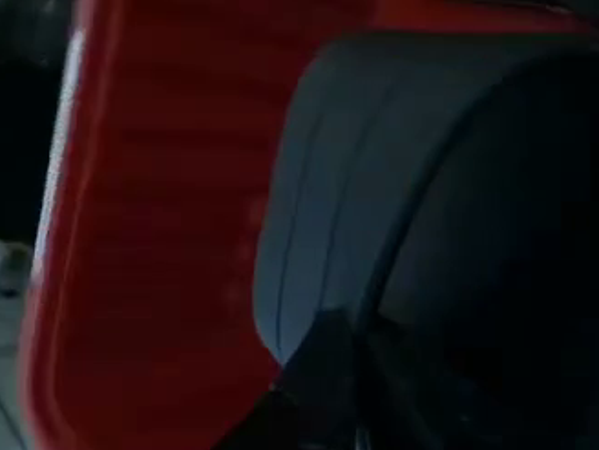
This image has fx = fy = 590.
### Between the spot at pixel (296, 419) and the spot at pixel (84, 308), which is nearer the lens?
The spot at pixel (296, 419)

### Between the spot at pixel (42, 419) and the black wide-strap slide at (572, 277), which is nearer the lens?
The black wide-strap slide at (572, 277)

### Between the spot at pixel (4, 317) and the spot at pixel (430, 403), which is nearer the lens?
The spot at pixel (430, 403)

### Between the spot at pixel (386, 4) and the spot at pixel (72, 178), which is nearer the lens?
The spot at pixel (72, 178)

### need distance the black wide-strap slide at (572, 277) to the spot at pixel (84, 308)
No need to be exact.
Approximately 0.29 m

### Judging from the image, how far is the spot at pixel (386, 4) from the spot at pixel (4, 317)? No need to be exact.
Approximately 3.09 m

